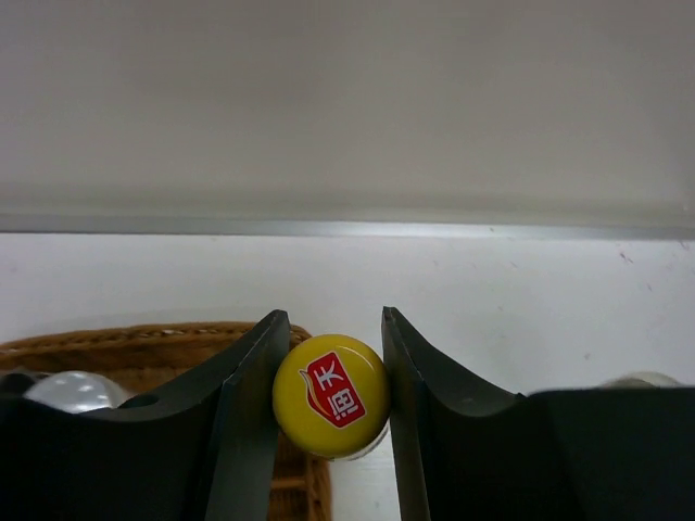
The camera depth at the spot at 569,182 is 46.6 centimeters.
The camera depth at the spot at 143,299 is 44.6 centimeters.
The camera depth at the spot at 179,110 is 37.2 centimeters.
The camera depth at the spot at 658,275 is 48.1 centimeters.
The camera depth at the spot at 451,160 is 43.5 centimeters.
The camera depth at the spot at 251,229 is 49.7 centimeters.
Looking through the camera, the spot at 501,350 is about 43.2 centimeters away.
